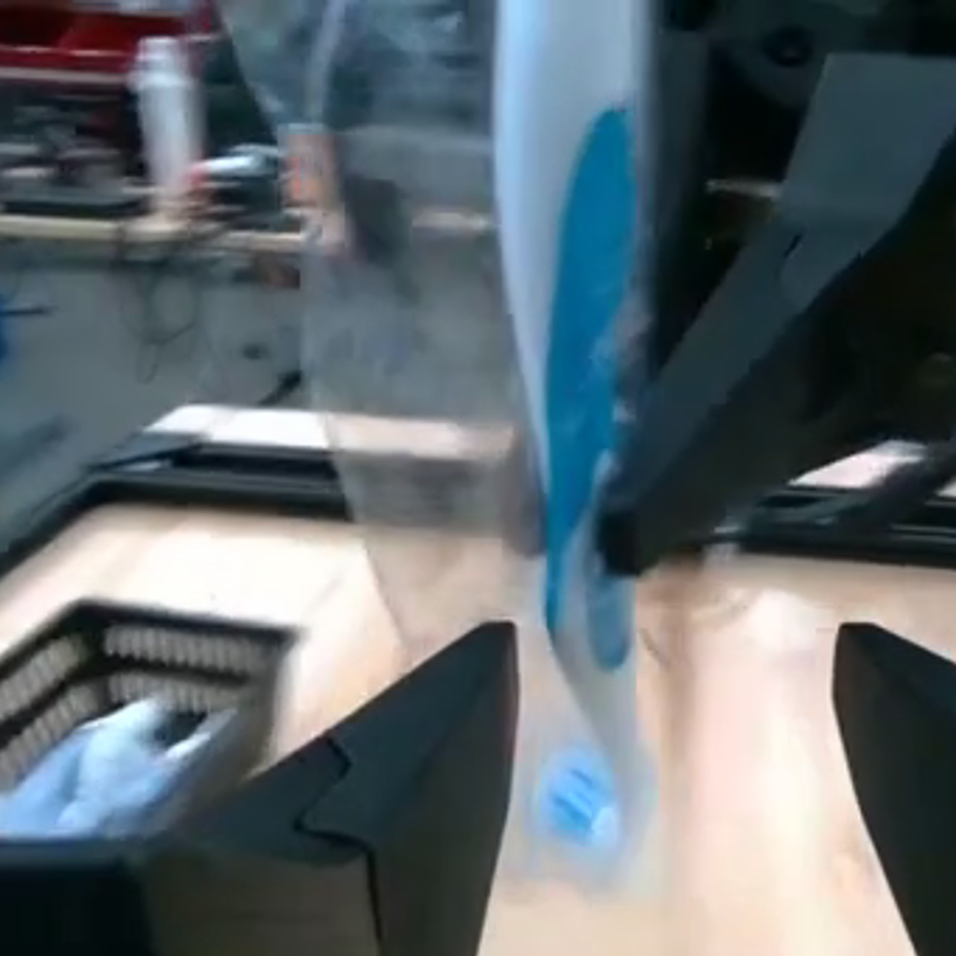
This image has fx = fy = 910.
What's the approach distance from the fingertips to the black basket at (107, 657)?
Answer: 27 cm forward.
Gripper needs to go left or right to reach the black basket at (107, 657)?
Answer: It's left for the black basket at (107, 657).
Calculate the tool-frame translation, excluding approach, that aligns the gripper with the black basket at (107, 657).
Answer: Move the gripper 23 cm left and 15 cm down.
